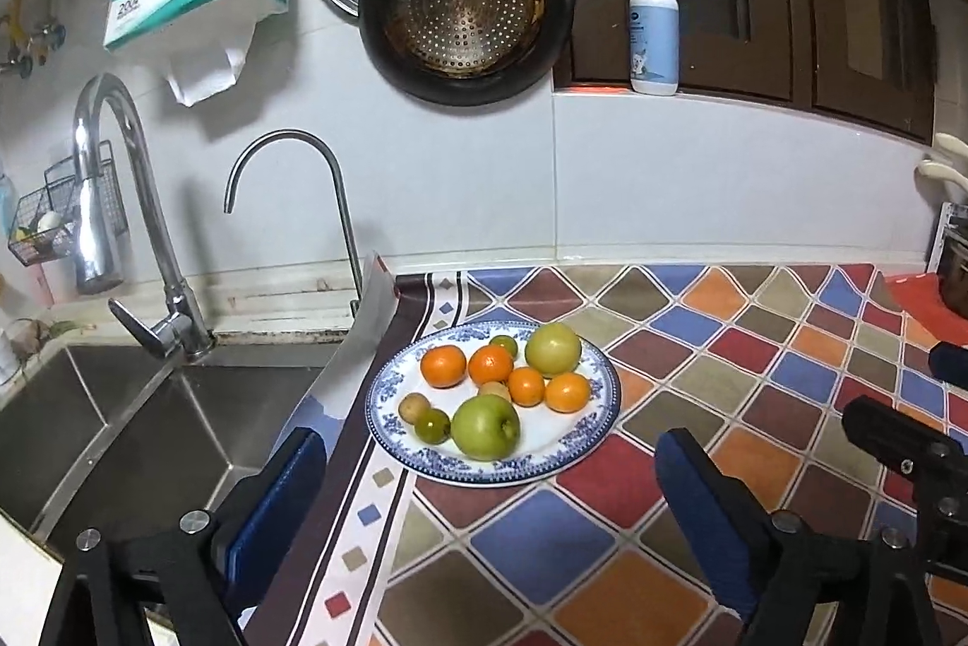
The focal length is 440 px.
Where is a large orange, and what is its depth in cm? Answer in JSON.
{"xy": [493, 362], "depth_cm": 36.9}
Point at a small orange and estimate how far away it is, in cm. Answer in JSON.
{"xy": [442, 366], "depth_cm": 38.0}
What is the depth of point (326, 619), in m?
0.199
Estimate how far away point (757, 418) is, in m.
0.321
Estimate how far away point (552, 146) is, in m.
0.472
